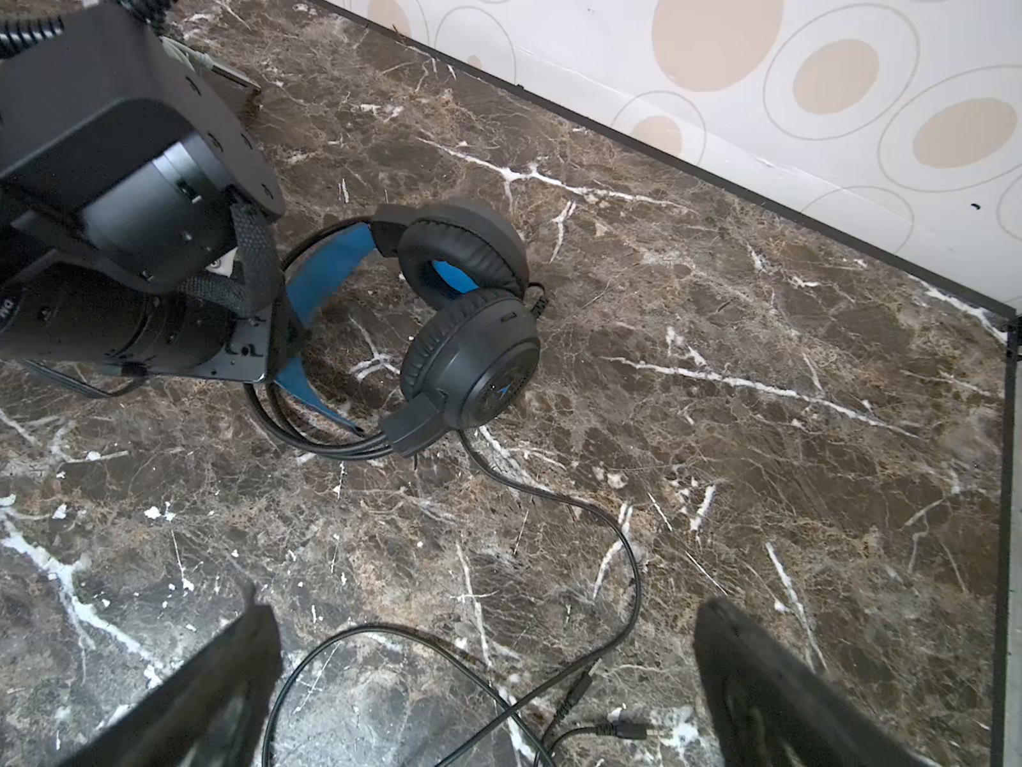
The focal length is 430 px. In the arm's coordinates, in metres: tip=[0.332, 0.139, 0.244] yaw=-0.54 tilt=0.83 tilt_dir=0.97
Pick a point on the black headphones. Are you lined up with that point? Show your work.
Black headphones: at (454, 246)
Spot straight below the gripper: (465, 575)
Error right in the image ≈ -0.011 m
Error up in the image ≈ 0.168 m
Image right, in the arm's axes = (cos(yaw), sin(yaw)) = (cos(-0.54), sin(-0.54)) = (0.858, -0.514)
Image up, in the arm's axes = (-sin(yaw), cos(yaw)) = (0.514, 0.858)
Move = error right * image right + error up * image up = -0.011 * (0.858, -0.514) + 0.168 * (0.514, 0.858) = (0.077, 0.150) m
Goal = tip + move = (0.332, 0.139) + (0.077, 0.150) = (0.409, 0.289) m
Length of the move = sqrt(0.077^2 + 0.150^2) = 0.169 m
Lined up (within 0.02 m)? 0.169 >= 0.02, so no
